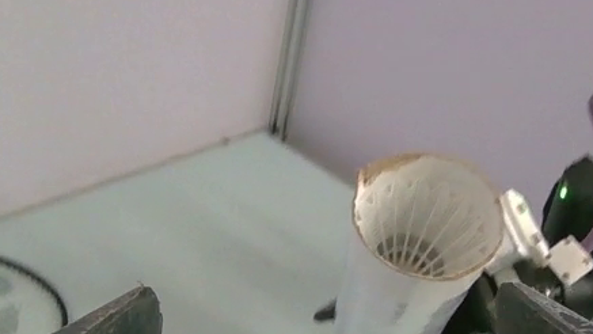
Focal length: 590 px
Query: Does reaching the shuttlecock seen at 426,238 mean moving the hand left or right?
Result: right
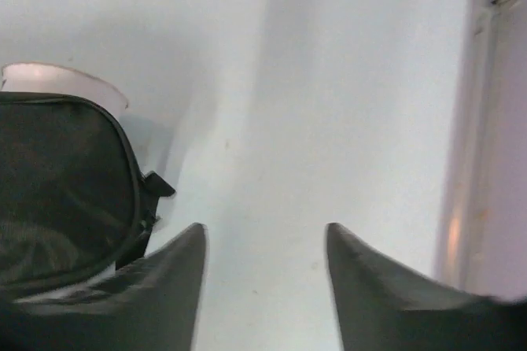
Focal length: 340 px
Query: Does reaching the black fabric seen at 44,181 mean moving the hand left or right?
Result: left
